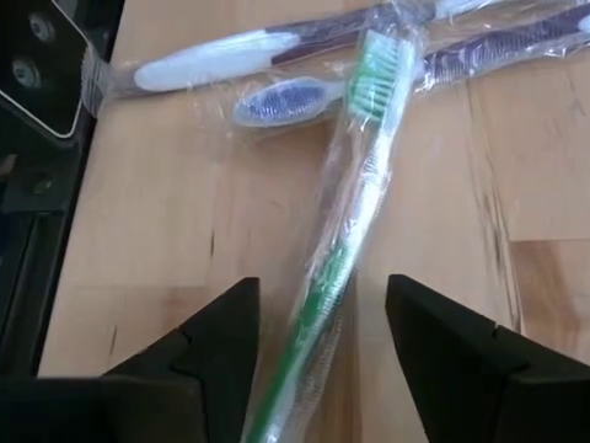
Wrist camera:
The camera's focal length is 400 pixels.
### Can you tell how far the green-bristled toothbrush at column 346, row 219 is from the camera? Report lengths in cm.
Approx. 11.3 cm

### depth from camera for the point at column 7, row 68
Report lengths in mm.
Approx. 110 mm

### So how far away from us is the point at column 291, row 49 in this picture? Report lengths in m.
Approx. 0.139 m

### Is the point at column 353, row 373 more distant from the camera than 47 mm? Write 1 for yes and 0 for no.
1

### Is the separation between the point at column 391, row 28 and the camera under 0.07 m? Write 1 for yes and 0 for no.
0

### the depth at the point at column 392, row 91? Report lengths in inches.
Approx. 4.5 in

